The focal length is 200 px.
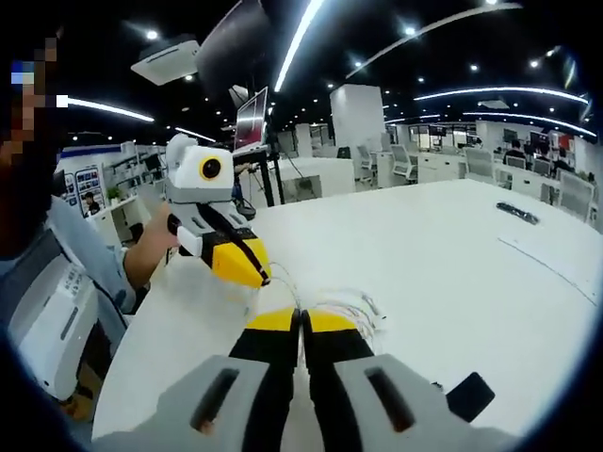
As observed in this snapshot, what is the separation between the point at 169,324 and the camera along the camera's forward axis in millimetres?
171

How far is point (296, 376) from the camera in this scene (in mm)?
120

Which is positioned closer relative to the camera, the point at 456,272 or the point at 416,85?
the point at 456,272

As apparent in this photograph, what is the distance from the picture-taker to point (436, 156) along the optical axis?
2.256m

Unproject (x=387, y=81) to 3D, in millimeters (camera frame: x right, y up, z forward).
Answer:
(2228, 3649, 3749)

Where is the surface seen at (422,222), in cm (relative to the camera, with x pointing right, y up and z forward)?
(25.3, 0.3, 35.8)

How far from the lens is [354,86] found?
394.6 centimetres

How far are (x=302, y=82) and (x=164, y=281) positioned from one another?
518.8cm

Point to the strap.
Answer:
(517,213)

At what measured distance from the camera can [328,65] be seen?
3.232 m

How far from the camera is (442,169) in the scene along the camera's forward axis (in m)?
2.184

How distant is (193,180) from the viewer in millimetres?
195

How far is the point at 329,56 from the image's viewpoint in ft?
9.413

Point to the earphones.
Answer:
(350, 306)

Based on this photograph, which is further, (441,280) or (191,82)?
(191,82)

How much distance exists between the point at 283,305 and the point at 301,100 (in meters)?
6.144

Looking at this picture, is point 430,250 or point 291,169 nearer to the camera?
point 430,250

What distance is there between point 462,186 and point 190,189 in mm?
895

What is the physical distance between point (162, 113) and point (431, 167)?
6.060 metres
